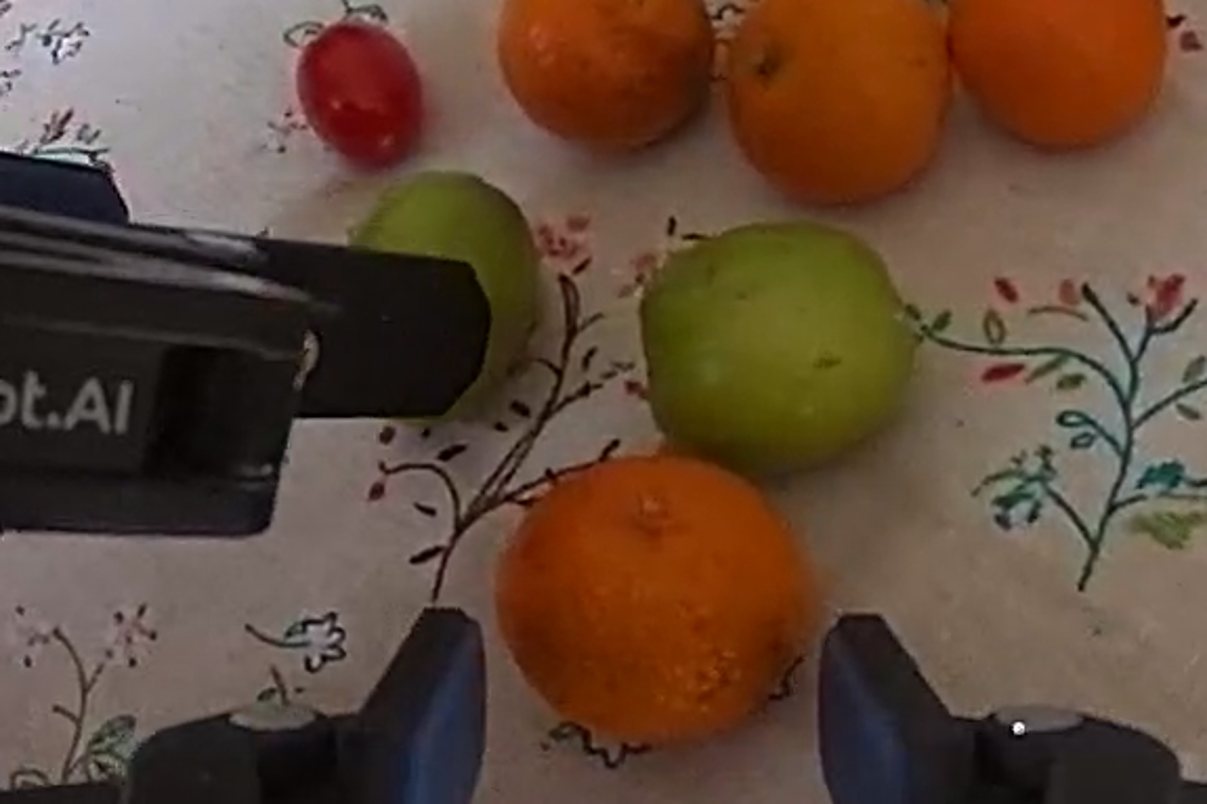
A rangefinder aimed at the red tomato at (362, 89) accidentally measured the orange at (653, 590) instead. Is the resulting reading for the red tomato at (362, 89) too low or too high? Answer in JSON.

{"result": "too low"}

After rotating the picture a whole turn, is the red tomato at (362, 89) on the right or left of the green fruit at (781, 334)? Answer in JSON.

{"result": "left"}

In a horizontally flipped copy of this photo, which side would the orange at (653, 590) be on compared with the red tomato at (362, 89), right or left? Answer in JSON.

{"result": "left"}

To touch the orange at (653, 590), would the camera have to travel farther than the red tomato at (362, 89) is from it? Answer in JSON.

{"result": "no"}

